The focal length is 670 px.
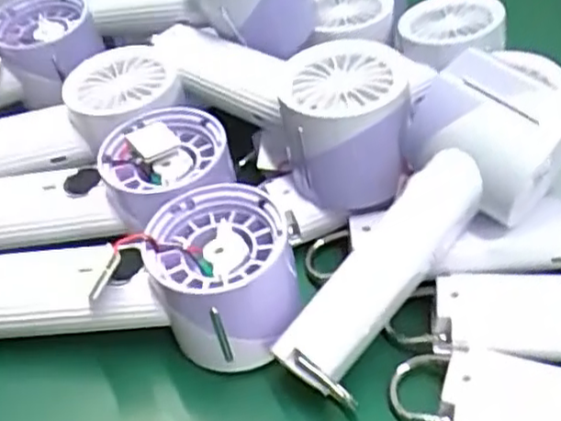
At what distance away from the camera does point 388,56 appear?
33.9 centimetres

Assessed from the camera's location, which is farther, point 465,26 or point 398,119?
point 465,26

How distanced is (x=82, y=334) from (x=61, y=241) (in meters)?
0.049

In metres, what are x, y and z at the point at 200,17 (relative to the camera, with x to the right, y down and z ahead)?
(-0.047, -0.114, 0.399)

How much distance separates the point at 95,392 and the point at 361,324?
12.7cm

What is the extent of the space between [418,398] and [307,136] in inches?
5.06

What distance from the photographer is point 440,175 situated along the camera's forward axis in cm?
29.9

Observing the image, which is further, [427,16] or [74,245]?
[427,16]

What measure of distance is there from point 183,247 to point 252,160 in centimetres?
11.8

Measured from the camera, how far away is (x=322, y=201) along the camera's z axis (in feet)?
1.141

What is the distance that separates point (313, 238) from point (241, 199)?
0.209ft

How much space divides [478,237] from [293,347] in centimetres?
11.0

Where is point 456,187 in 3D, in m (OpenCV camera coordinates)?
(0.077, -0.010, 0.293)

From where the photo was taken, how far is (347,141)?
0.312 metres

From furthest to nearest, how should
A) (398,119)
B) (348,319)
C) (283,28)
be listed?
1. (283,28)
2. (398,119)
3. (348,319)

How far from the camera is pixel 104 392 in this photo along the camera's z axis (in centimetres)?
30.9

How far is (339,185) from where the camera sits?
0.337m

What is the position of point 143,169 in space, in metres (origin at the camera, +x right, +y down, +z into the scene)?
(-0.068, -0.020, 0.332)

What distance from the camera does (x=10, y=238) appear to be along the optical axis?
1.099ft

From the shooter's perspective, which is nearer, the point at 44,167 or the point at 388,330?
the point at 388,330

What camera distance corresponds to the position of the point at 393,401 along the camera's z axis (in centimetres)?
29.8

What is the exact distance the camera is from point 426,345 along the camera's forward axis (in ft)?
1.018

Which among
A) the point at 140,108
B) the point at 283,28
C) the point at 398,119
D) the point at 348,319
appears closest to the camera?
the point at 348,319
